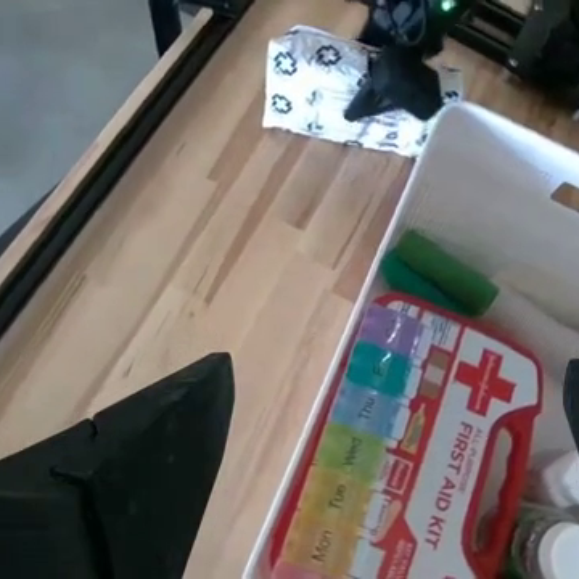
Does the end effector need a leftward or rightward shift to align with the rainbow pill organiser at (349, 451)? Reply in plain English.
Relative to the end effector, the rainbow pill organiser at (349, 451) falls on the left.

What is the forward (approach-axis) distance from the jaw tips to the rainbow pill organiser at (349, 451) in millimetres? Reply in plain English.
The approach-axis offset between the TCP and the rainbow pill organiser at (349, 451) is 215 mm.

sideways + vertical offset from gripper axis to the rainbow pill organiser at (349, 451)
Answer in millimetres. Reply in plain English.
To line the gripper up with the rainbow pill organiser at (349, 451) in its own frame, it should move 19 mm left and 177 mm down.

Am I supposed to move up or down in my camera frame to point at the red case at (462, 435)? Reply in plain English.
To point straight at the red case at (462, 435), the robot's hand shifts in its camera picture down.

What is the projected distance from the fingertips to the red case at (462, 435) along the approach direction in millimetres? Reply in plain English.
Counting only the direction the gripper points, the red case at (462, 435) is ahead of the jaw tips by 256 mm.

